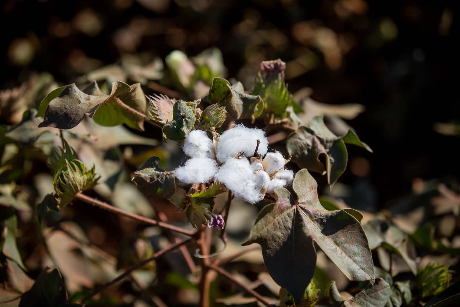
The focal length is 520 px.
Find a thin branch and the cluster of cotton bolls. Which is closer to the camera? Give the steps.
Thin branch: at (132, 215), depth ≈ 45.7 cm
Cluster of cotton bolls: at (234, 163), depth ≈ 38.3 cm
Compare the depths: 38.3 < 45.7
Answer: cluster of cotton bolls
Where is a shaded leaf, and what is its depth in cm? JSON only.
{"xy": [301, 236], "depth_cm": 38.8}
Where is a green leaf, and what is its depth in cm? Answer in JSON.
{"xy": [96, 106], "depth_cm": 40.8}
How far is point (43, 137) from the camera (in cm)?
50.4
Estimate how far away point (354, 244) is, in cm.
39.0
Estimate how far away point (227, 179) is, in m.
0.376
